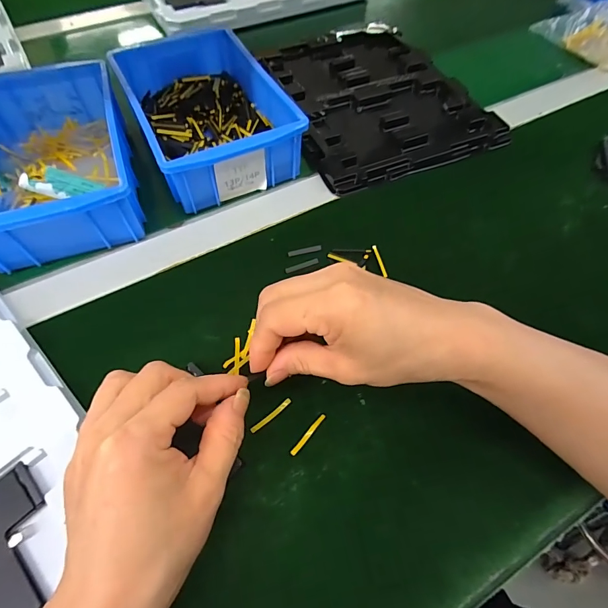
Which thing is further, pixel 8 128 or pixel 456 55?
pixel 456 55

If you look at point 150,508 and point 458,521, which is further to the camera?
point 458,521

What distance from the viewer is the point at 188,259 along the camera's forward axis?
0.327 m

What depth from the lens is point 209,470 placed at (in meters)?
0.182

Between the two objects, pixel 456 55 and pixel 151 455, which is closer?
pixel 151 455

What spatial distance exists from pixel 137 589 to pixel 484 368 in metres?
0.186

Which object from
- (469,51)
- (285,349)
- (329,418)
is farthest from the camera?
(469,51)

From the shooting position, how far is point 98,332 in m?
0.287

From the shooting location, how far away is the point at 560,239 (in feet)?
1.123

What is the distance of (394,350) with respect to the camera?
18.8 cm

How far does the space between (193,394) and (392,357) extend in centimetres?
10.4

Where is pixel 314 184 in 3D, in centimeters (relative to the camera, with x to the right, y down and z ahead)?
(1.0, -12.0, 37.6)

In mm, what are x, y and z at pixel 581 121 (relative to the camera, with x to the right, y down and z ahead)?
(332, -219, 445)

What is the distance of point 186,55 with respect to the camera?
41.8 centimetres

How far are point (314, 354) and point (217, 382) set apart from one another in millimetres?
56

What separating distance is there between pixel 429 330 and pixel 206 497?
13.6cm

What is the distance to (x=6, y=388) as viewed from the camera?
254 millimetres

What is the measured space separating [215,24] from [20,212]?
0.400 meters

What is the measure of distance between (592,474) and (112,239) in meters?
0.384

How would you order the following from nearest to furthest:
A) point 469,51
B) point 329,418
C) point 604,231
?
point 329,418 → point 604,231 → point 469,51

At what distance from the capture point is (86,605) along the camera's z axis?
0.495ft

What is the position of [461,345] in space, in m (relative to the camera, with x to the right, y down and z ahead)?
(0.081, 0.022, 0.191)

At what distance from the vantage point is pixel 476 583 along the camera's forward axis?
211mm
